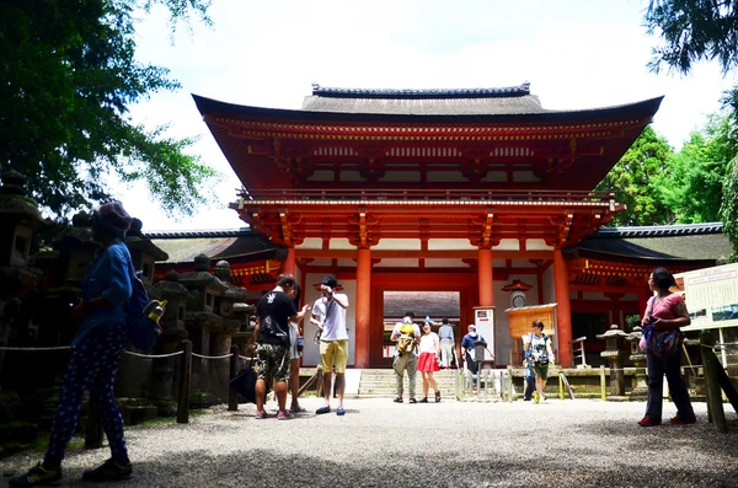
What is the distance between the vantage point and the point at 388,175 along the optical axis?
1812 cm

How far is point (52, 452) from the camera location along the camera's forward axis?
9.83 ft

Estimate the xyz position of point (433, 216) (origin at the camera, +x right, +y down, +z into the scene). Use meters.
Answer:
(1.94, -0.81, 16.02)

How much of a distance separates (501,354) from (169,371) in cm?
1313

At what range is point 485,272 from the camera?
16.0 meters

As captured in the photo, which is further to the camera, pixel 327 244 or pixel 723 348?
pixel 327 244

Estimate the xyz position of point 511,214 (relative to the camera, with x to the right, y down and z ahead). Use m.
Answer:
(4.18, -0.87, 15.73)

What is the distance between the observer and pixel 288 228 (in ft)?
52.6

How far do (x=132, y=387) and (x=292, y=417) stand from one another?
1929mm

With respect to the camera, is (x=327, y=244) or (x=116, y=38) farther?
(x=327, y=244)

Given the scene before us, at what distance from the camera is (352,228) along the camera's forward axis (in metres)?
16.5

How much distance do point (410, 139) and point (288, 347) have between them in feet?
35.9

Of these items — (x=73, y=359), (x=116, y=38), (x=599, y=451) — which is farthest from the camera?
(x=116, y=38)

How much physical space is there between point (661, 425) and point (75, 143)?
905cm

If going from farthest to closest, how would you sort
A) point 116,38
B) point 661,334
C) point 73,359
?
point 116,38 → point 661,334 → point 73,359

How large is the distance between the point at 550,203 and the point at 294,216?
7.47 meters

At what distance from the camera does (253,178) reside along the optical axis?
2008 cm

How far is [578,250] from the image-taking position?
16.3 m

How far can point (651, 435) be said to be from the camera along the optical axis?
489cm

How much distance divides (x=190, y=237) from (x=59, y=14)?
1542 centimetres

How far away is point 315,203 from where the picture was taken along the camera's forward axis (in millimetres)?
15477

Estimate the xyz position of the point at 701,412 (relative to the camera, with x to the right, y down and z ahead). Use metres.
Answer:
(4.43, 2.25, 7.12)

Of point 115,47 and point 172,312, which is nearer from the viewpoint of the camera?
point 172,312
